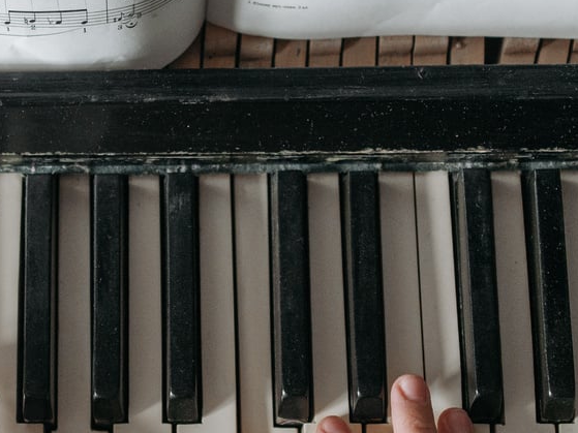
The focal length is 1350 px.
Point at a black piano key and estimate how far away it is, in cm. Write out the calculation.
Location: (477, 292)
Edges: (469, 167), (484, 422)
Size in the image = sqrt((484 - 469)^2 + (422 - 167)^2) = 255 px
Real size ≈ 9.4 cm
Depth = focal length * real size / size in the image = 1350 * 9.4 / 255 = 49.8 cm
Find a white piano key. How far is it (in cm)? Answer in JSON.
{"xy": [519, 380], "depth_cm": 50.0}
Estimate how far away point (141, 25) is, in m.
0.489
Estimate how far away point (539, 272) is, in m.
0.501
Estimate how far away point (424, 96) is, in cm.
50.1
